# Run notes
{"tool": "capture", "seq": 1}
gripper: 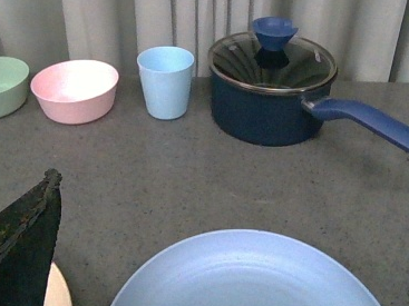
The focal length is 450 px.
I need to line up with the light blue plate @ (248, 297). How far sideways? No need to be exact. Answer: 1 in right.
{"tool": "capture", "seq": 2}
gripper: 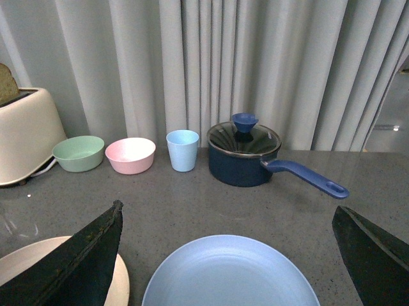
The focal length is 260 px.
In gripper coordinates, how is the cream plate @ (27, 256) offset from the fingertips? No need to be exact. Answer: 11 in left / 10 in down / 7 in forward.
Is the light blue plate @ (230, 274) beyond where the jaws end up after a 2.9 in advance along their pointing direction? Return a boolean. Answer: True
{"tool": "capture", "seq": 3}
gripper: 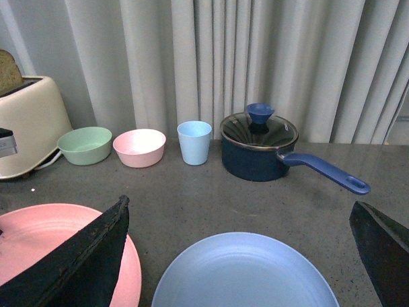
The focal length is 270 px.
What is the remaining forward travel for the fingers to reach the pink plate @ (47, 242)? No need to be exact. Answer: About 8 in.
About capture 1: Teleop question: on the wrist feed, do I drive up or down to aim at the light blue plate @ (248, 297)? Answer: Down.
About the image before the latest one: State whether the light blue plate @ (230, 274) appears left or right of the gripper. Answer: Right.
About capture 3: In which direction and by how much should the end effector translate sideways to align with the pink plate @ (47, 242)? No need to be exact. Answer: 10 in left.
